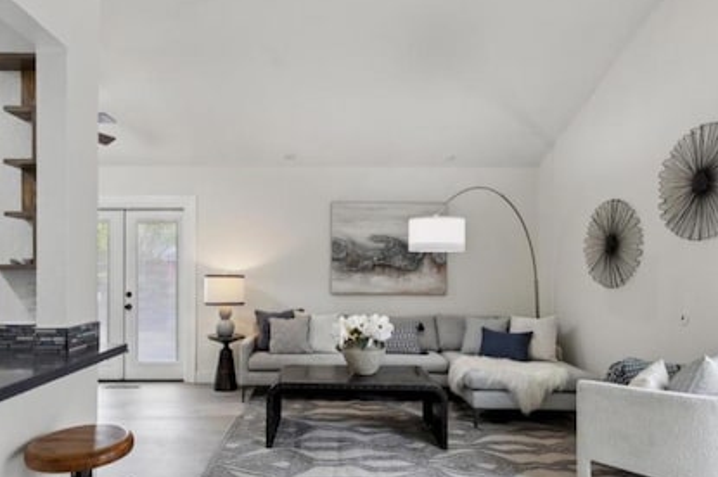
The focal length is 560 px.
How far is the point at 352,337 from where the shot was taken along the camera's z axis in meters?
4.20

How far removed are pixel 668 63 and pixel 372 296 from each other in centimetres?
344

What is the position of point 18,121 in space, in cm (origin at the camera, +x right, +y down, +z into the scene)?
(-164, -56, 263)

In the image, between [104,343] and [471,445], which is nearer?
[471,445]

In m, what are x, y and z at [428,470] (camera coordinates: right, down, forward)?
(0.42, 1.44, 3.45)

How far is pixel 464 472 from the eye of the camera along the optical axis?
135 inches

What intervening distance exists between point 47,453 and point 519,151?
5.37 meters

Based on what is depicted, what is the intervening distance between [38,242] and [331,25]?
277cm

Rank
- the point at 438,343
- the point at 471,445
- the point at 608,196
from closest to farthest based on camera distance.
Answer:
1. the point at 471,445
2. the point at 608,196
3. the point at 438,343

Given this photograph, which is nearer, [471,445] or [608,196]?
[471,445]

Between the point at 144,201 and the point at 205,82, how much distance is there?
6.19ft

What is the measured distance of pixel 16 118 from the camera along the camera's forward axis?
2.63m

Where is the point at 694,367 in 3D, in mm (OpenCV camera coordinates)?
(1724, 672, 3010)

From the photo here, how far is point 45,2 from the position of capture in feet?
7.29

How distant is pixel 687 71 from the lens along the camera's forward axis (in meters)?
3.89

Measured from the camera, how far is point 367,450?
3823mm

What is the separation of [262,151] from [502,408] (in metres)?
3.45

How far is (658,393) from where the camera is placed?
2851 mm

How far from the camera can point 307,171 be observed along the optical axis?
631 centimetres

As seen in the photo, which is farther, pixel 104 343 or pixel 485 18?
pixel 104 343

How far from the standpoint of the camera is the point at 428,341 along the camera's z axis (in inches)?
232

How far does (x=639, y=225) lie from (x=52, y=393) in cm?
409

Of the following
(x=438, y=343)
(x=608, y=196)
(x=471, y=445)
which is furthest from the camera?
(x=438, y=343)
